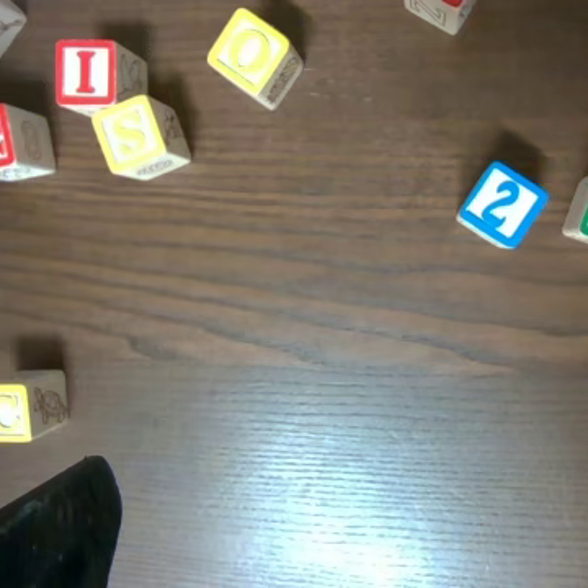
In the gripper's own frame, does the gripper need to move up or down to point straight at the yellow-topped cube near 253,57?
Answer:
The gripper should go up.
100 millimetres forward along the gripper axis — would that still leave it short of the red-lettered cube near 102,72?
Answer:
yes
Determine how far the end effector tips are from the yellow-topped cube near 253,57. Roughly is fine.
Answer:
It measures 21 centimetres.
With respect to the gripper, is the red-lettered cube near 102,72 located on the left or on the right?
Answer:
Should be left.
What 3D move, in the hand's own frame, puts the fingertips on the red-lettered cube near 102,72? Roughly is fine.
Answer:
Move 13 centimetres to the left, 6 centimetres up and 19 centimetres forward.
